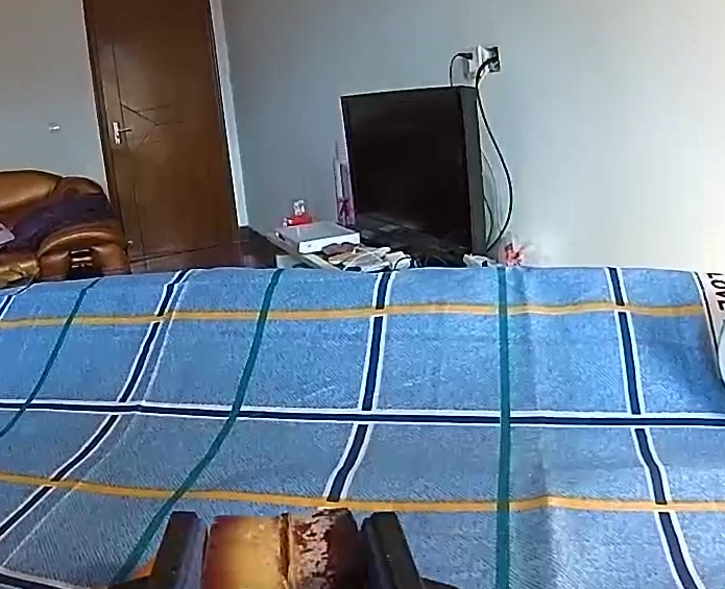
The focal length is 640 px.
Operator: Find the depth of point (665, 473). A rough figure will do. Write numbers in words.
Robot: two hundred eighty-four millimetres
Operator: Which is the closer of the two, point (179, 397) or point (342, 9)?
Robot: point (179, 397)
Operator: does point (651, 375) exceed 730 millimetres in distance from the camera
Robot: no
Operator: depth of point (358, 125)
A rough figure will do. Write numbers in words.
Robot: two thousand one hundred fifteen millimetres
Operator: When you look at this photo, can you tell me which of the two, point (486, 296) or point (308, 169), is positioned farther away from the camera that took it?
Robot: point (308, 169)
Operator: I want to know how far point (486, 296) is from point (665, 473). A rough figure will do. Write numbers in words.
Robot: one hundred sixty-six millimetres
